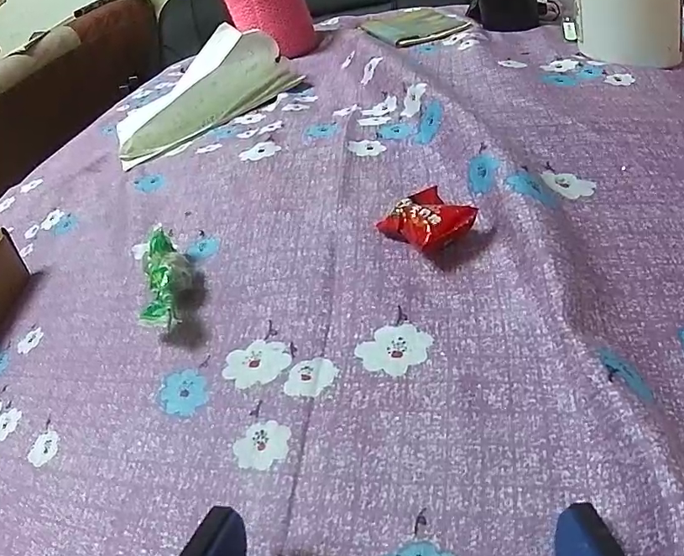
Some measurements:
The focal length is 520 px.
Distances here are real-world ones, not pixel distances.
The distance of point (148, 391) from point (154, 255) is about 74 millimetres.
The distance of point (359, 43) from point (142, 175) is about 230 millimetres.
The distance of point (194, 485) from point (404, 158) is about 193 millimetres.
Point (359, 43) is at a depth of 449 millimetres.
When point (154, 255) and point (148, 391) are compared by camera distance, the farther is point (154, 255).
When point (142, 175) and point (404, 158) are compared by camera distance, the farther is point (142, 175).
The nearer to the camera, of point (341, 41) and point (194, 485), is point (194, 485).
